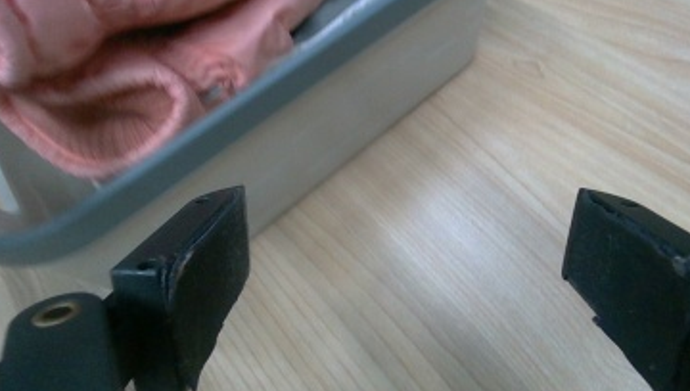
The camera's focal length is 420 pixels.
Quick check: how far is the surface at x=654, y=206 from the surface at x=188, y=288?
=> 21.3 cm
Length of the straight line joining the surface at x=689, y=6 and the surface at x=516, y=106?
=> 14.0 cm
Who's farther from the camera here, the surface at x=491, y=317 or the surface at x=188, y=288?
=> the surface at x=491, y=317
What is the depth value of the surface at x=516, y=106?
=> 23.4 cm
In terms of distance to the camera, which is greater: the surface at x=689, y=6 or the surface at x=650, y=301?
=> the surface at x=689, y=6
